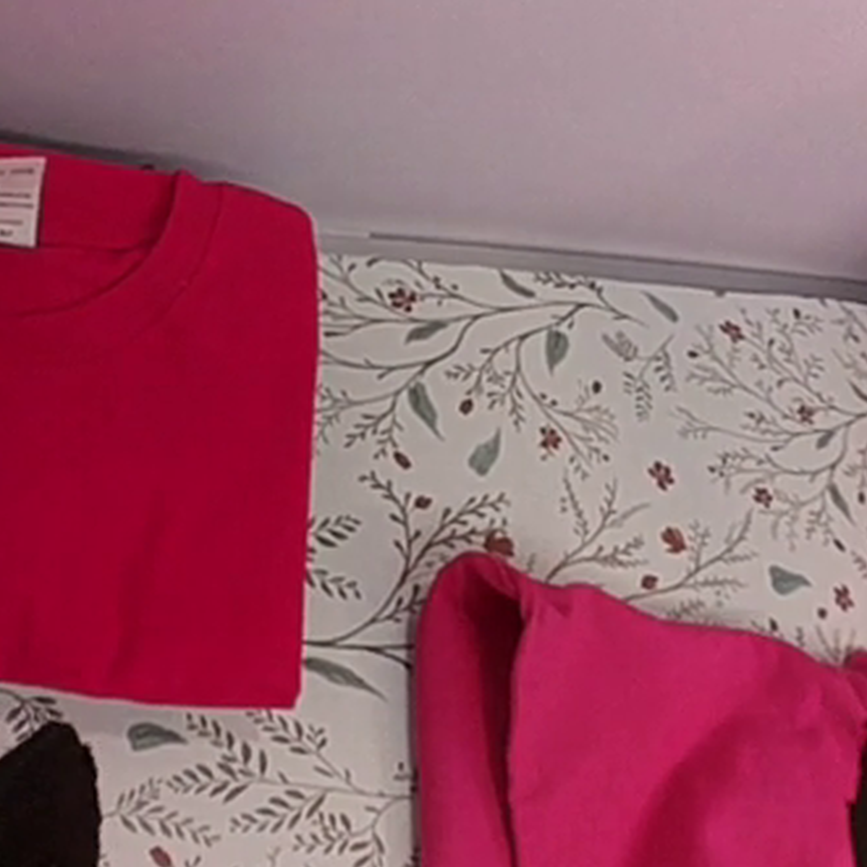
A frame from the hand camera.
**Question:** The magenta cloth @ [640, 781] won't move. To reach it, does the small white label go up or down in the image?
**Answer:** down

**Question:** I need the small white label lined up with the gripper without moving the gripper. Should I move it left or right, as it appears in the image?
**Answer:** right

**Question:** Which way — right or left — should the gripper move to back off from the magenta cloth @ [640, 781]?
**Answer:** left

